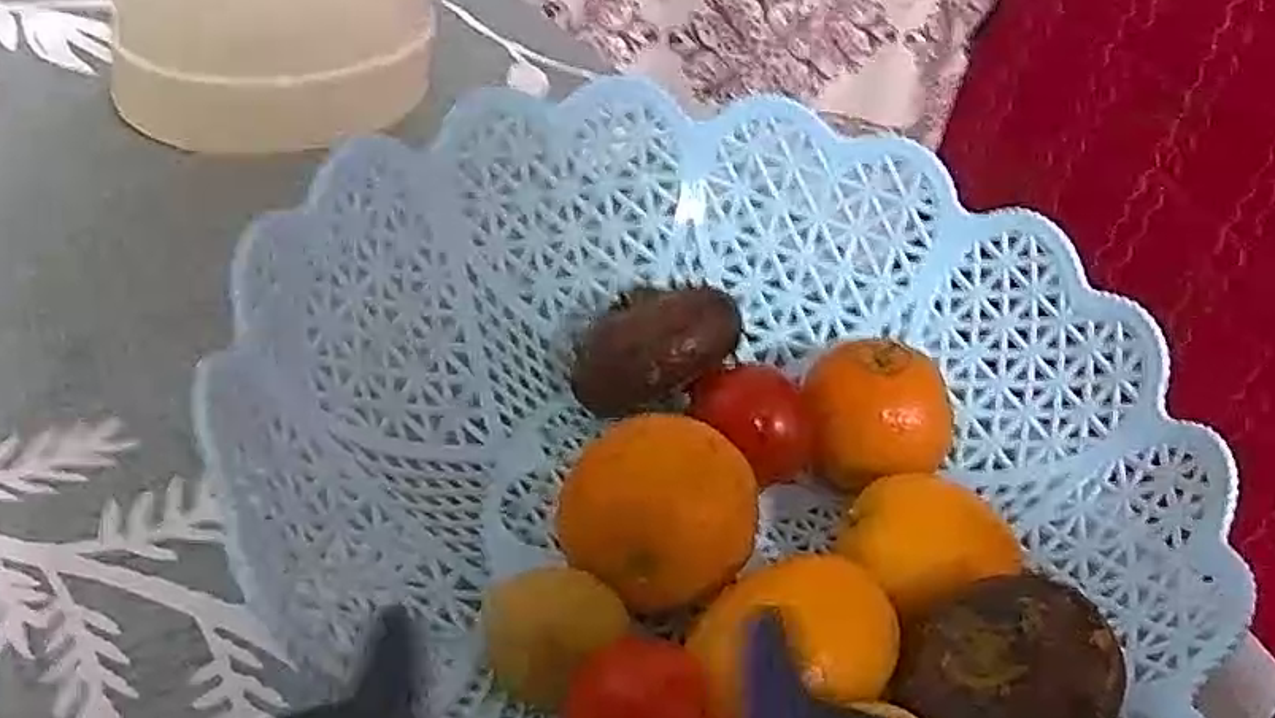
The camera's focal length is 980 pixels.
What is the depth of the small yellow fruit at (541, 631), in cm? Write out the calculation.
Physical span ≈ 2.7 cm
Edges: (494, 685), (591, 575)
Span in pixels = √((591 − 494)² + (685 − 575)²) = 147 px
Distance from the camera = focal length × physical span / span in pixels = 980 × 2.7 / 147 = 18.0 cm
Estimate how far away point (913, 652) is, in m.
0.17
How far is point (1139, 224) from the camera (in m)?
0.85
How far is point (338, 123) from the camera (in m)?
0.32
